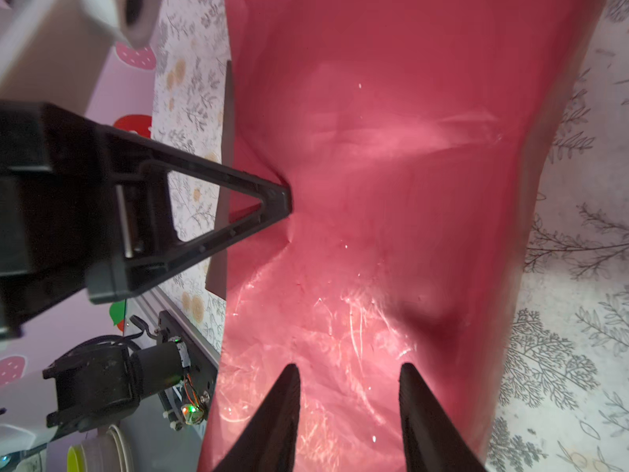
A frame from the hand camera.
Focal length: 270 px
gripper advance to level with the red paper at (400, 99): 4.9 cm
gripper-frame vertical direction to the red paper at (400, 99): up
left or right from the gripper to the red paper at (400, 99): right
